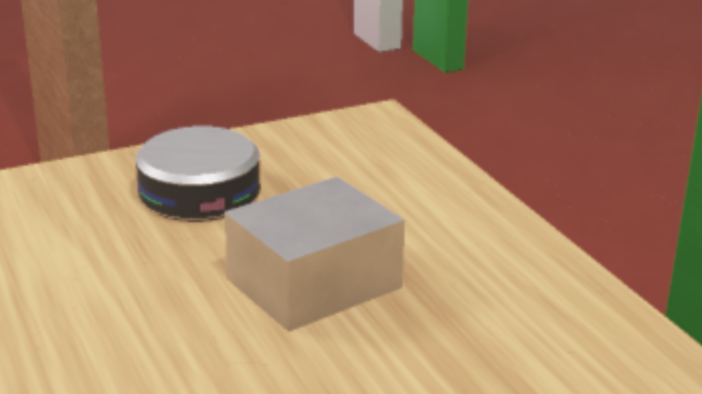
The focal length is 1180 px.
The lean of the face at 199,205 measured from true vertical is 0°.
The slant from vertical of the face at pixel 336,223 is 90°.
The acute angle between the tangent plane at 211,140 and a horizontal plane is 0°.
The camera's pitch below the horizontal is 28°.
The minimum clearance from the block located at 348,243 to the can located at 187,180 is 0.063 m.
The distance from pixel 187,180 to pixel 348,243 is 0.146 m.
